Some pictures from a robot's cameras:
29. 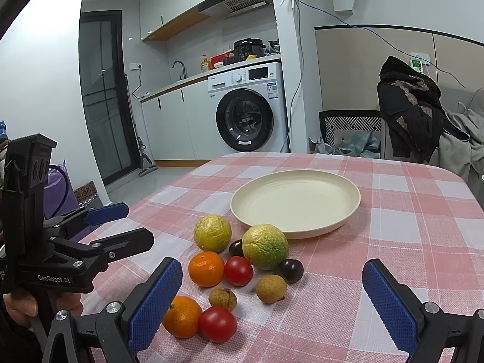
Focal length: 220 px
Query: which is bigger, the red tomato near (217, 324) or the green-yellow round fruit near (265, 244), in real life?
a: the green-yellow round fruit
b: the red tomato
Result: a: the green-yellow round fruit
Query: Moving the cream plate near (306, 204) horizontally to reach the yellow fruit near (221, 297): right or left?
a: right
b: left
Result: b: left
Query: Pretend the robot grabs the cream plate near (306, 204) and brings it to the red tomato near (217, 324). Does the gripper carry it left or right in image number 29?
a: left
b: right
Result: a: left
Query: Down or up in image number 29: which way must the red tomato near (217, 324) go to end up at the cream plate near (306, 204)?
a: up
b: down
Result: a: up
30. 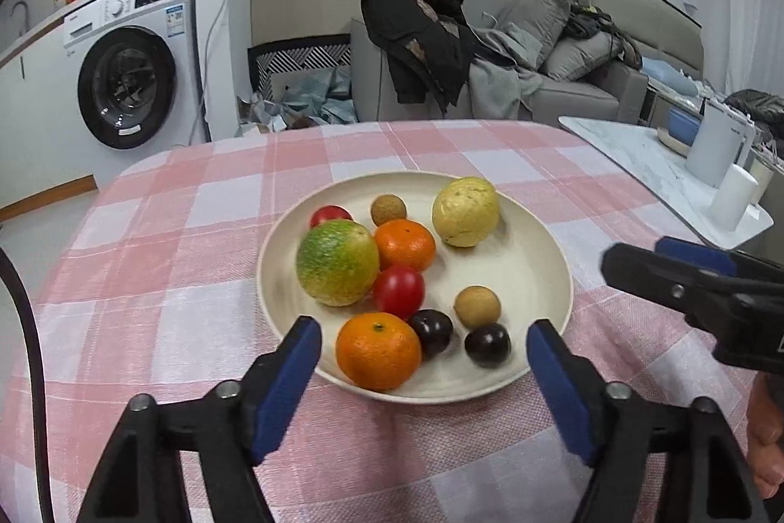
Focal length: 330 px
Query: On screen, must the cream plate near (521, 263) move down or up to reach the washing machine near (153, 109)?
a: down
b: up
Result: b: up
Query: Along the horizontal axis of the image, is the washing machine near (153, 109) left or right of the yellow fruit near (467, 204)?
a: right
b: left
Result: b: left
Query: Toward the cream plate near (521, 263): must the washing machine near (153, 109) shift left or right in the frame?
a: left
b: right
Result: b: right
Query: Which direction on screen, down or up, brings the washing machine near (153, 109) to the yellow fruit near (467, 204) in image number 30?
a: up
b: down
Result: b: down
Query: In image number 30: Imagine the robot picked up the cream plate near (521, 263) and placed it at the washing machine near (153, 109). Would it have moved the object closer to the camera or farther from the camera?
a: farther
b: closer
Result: a: farther
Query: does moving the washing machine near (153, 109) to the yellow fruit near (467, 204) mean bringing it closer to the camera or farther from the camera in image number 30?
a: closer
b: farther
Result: a: closer
